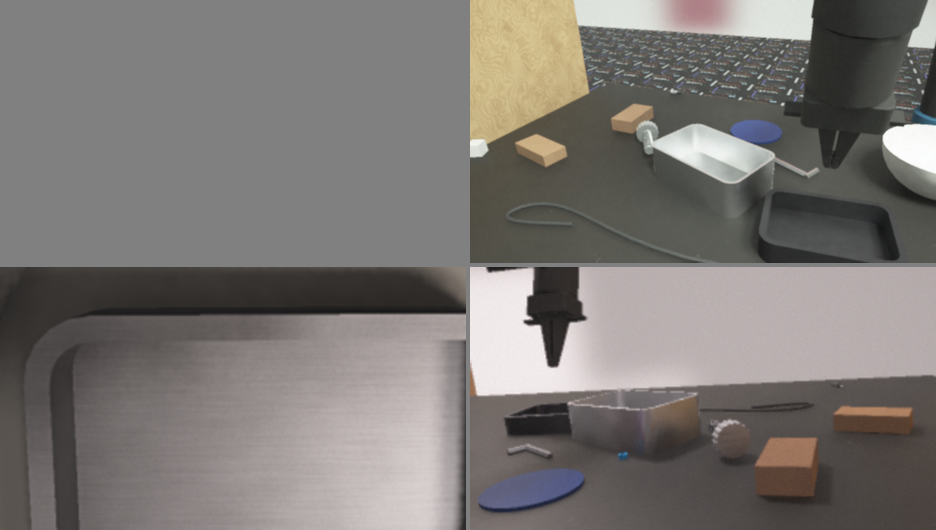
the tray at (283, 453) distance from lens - 24 cm.
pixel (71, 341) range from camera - 21 cm.
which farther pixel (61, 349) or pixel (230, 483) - Pixel (230, 483).
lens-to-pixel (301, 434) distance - 24 cm.
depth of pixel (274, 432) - 24 cm.
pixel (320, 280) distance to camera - 23 cm.
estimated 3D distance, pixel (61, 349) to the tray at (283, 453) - 8 cm.
